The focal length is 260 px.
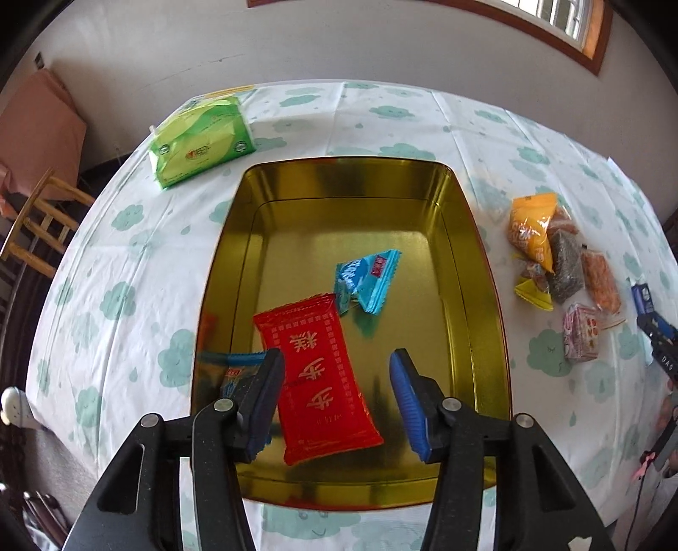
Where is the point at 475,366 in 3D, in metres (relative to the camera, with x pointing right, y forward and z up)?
(0.096, 0.157, -0.055)

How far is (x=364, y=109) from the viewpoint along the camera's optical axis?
1.067 feet

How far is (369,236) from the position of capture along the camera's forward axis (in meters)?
0.218

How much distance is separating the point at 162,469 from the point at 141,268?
0.238 metres

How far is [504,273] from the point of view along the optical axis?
0.651 ft

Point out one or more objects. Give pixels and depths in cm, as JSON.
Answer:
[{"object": "red packet", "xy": [318, 373], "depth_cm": 15.7}, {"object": "gold tin", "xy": [487, 271], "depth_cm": 14.3}]

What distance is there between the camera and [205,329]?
0.458 ft

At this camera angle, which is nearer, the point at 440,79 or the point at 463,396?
the point at 463,396

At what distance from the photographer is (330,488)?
126 mm

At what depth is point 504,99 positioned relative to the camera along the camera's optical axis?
741 millimetres

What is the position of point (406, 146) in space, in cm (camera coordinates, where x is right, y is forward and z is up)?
(8.5, 27.8, 17.3)

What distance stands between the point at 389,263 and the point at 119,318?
0.837 feet

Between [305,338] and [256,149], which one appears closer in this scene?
[305,338]

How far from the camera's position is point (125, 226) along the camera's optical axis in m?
0.247

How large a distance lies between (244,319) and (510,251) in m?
0.242

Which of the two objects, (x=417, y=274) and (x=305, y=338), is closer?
(x=305, y=338)

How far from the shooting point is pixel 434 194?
0.219 metres

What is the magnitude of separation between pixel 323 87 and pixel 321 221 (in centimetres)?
34.8
